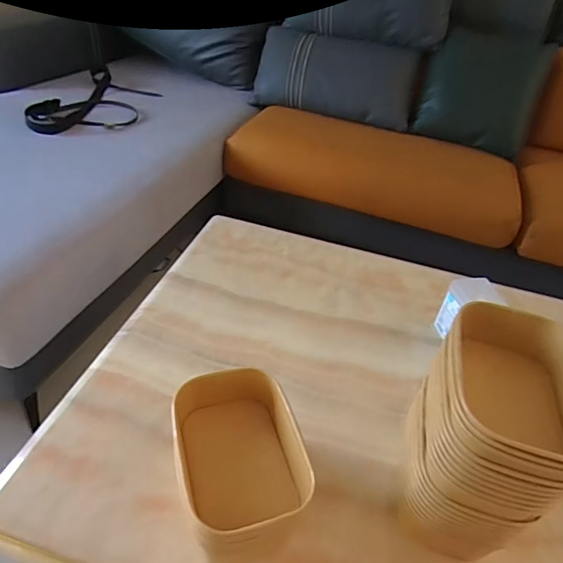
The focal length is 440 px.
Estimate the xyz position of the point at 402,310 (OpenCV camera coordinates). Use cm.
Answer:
(20.7, 5.0, 75.1)

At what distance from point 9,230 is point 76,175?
254mm

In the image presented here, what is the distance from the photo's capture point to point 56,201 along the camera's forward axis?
1.044 metres

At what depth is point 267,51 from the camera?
1533mm

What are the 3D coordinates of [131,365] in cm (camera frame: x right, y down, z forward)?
(-20.9, 11.8, 60.8)

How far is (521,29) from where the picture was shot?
4.604 ft

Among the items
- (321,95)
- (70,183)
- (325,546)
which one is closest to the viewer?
(325,546)

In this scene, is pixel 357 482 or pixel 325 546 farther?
pixel 357 482

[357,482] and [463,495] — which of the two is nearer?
[463,495]

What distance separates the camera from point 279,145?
141.6cm

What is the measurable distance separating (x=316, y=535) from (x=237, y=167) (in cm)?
115.2

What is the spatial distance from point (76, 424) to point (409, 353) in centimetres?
47.5

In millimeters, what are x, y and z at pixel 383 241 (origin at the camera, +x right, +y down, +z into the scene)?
(371, -146, 1589)

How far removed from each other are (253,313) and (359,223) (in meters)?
0.941

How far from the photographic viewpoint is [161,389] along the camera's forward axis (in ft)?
1.940

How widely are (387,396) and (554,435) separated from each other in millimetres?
245

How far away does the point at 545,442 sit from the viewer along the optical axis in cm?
38.8

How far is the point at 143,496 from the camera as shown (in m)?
0.490

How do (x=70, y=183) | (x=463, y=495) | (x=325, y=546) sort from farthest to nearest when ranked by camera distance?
1. (x=70, y=183)
2. (x=325, y=546)
3. (x=463, y=495)

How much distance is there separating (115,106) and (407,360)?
3.869 feet

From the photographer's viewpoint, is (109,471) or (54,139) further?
(54,139)

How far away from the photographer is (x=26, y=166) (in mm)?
1081

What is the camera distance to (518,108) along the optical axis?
145.2 centimetres
